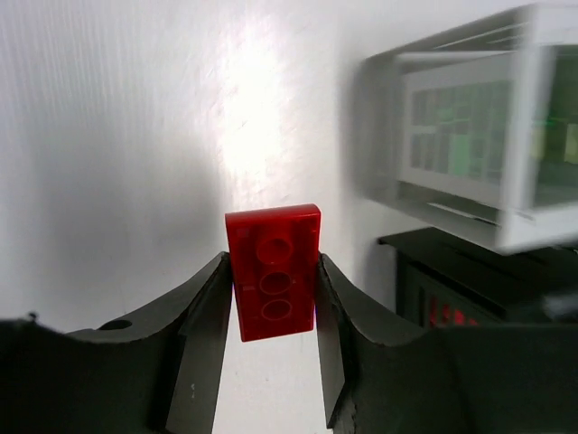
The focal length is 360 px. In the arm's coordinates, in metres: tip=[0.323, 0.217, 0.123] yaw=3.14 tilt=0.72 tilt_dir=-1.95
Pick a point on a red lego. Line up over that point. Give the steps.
Red lego: at (274, 243)
Where the gripper would land: (274, 261)
Error right in the image ~ -0.006 m
Error up in the image ~ 0.013 m
Image right, in the arm's axes = (cos(yaw), sin(yaw)) = (cos(3.14), sin(3.14)) = (-1.000, 0.002)
Image up, in the arm's axes = (-sin(yaw), cos(yaw)) = (-0.002, -1.000)
Move = error right * image right + error up * image up = -0.006 * (-1.000, 0.002) + 0.013 * (-0.002, -1.000) = (0.006, -0.013) m
Goal = tip + move = (0.323, 0.217) + (0.006, -0.013) = (0.329, 0.204) m
Distance to move = sqrt(0.006**2 + (-0.013)**2) = 0.014 m
Lined up before moving (within 0.02 m)? 0.014 < 0.02, so yes
